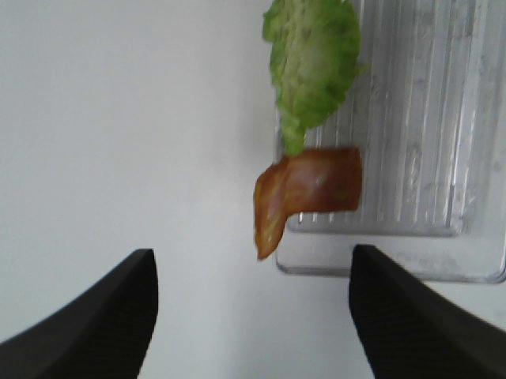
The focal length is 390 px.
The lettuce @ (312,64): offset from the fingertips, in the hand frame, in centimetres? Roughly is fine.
Right: 4 centimeters, up: 5 centimeters, forward: 15 centimeters.
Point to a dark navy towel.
Dark navy towel not found.
